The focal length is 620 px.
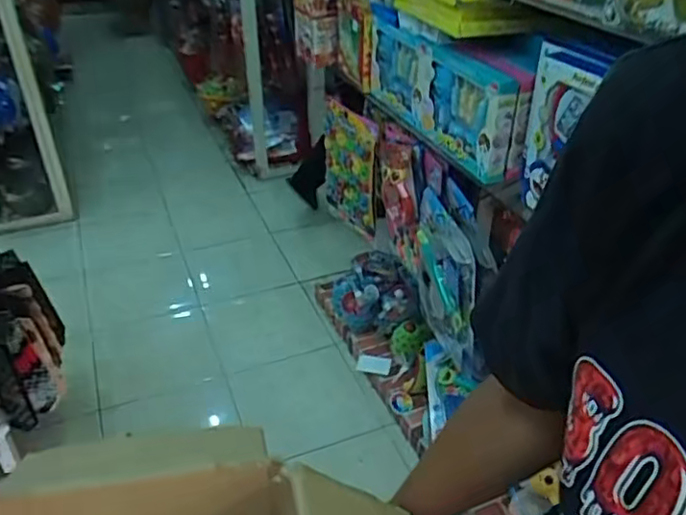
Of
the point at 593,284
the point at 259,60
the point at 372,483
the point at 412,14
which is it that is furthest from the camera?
the point at 259,60

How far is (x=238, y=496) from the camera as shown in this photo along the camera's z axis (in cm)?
59.1

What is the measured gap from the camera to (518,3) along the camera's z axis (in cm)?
105.7

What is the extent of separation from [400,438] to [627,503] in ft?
5.12

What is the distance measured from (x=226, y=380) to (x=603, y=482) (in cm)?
185.9

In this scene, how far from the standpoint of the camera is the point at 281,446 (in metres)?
1.78

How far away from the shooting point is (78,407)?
6.529 ft

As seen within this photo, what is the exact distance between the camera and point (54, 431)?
1800mm

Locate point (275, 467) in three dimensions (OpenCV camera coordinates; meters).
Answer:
(-0.064, 0.198, 0.588)

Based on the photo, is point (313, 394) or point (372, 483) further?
point (313, 394)

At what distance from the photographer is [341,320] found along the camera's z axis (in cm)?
212.6

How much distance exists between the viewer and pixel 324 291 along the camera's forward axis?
2203 millimetres

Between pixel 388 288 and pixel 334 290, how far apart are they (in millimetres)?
201

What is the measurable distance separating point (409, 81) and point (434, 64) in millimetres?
118

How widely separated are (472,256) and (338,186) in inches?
26.92

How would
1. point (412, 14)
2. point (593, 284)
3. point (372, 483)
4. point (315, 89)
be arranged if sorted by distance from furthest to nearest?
point (315, 89) → point (372, 483) → point (412, 14) → point (593, 284)

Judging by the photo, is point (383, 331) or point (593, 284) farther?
point (383, 331)

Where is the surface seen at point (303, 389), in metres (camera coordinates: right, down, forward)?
(-0.125, 0.414, 1.955)

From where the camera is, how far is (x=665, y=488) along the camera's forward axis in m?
0.27

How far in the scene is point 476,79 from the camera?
1.15 meters

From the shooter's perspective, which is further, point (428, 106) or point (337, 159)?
point (337, 159)

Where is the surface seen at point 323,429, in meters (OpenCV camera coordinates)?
(-0.058, 0.505, 1.828)

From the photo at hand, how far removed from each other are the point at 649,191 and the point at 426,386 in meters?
1.58
